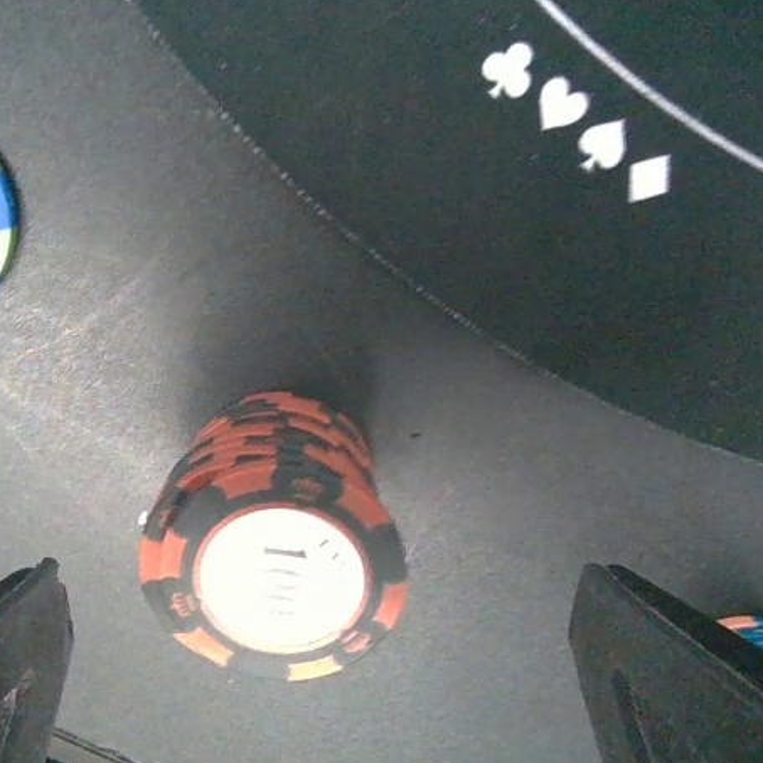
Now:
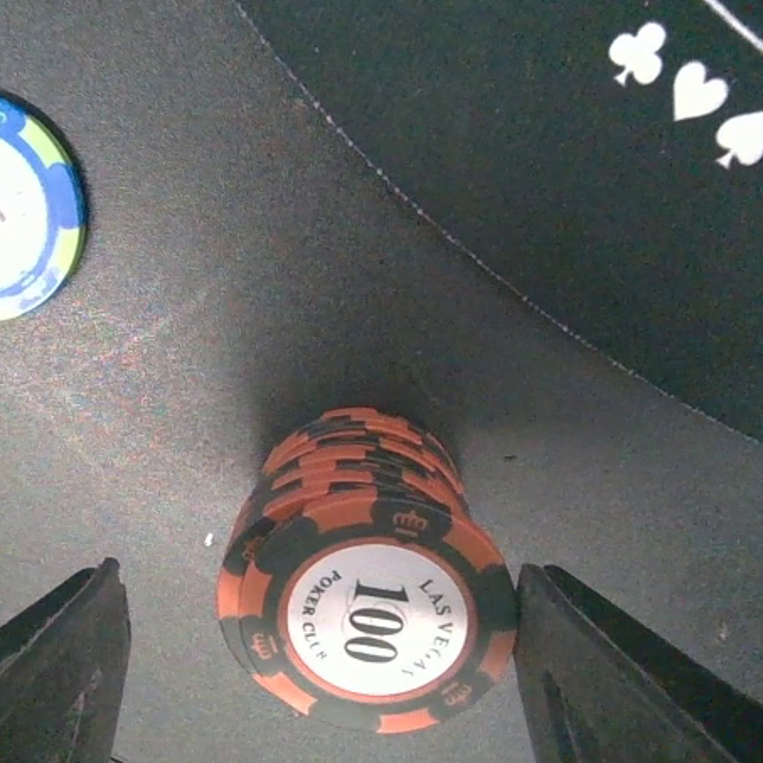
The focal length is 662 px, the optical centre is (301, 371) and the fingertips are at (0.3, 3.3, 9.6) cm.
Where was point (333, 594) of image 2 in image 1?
[242, 555]
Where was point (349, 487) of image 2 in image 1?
[253, 459]
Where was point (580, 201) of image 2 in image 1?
[464, 200]
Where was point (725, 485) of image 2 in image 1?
[606, 456]
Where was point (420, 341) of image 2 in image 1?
[328, 329]
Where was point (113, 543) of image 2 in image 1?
[53, 525]
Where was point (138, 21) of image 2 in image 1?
[60, 38]
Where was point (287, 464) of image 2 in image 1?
[204, 442]
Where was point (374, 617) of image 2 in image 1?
[279, 575]
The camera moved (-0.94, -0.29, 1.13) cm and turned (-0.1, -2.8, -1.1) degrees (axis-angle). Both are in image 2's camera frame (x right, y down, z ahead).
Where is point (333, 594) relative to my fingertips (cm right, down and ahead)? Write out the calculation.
Match in image 1: (242, 555)
Lens distortion: small
Corrected for the turn = (242, 555) rotated by (0.1, 2.8, 1.1) degrees = (271, 552)
Shift in x = 271 - 333 = -62 px
Pixels from centre = 271 - 301 = -30 px
Depth = (focal length · move right - pixels from centre · move ahead) / shift = (662 · (-0.94) - (-30) · 1.13) / (-62) = (-622.28 - (-33.9)) / (-62) = -588.38 / (-62) = 9.5 cm
Right of the camera = (x - centre x) · depth / focal length = (333 - 301) · 9.5 / 662 = 0.5 cm
Down from the camera = (y - centre y) · depth / focal length = (594 - 371) · 9.5 / 662 = 3.2 cm
Offset = (right, down, depth) - fingertips = (0.5, 3.2, 9.5) - (0.3, 3.3, 9.6) = (0.2, -0.1, -0.1) cm
Is that point where the fingertips would close? yes
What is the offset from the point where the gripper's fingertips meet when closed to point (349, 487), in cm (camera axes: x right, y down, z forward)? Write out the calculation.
Match in image 1: (253, 459)
Lens distortion: small
Corrected for the turn = (253, 459) rotated by (0.1, 2.8, 1.1) degrees = (284, 457)
Shift in x = 284 - 349 = -65 px
Pixels from centre = 284 - 301 = -17 px
Depth = (focal length · move right - pixels from centre · move ahead) / shift = (662 · (-0.94) - (-17) · 1.13) / (-65) = (-622.28 - (-19.21)) / (-65) = -603.07 / (-65) = 9.3 cm
Right of the camera = (x - centre x) · depth / focal length = (349 - 301) · 9.3 / 662 = 0.7 cm
Down from the camera = (y - centre y) · depth / focal length = (487 - 371) · 9.3 / 662 = 1.6 cm
Offset = (right, down, depth) - fingertips = (0.7, 1.6, 9.3) - (0.3, 3.3, 9.6) = (0.4, -1.7, -0.3) cm
Is that point where the fingertips would close? maybe
